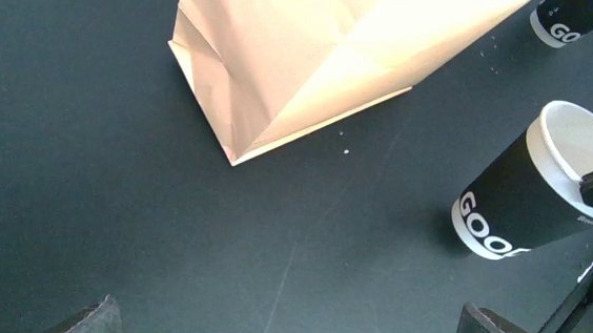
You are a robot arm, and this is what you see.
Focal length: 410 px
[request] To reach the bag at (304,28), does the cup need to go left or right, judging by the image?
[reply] left
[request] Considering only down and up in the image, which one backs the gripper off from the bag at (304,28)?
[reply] down
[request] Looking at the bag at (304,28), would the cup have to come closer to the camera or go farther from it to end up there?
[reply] closer
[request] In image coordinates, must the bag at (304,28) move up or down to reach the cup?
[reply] down
